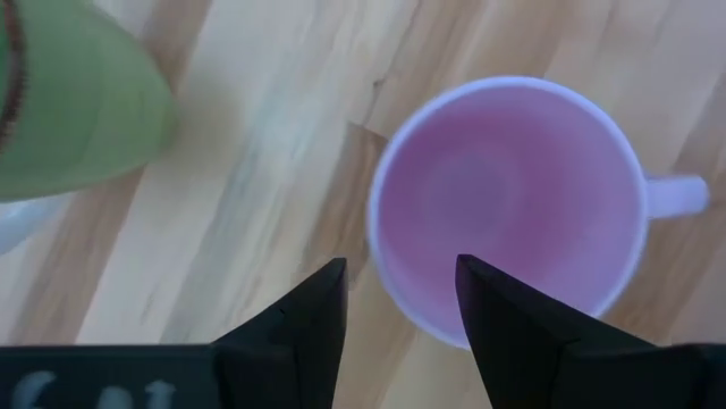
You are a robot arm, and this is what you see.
(1) How far off is the light purple mug located at (507,209) from whoever took this picture?
Solution: 19.5 cm.
(2) need distance the light purple mug located at (507,209) to the point at (623,336)
Solution: 13.9 cm.
(3) Give the depth of the point at (72,105) relative to the camera.
Solution: 11.1 cm.
(4) Which one is deeper in the image, the point at (503,368) or the point at (653,232)?
Solution: The point at (653,232).
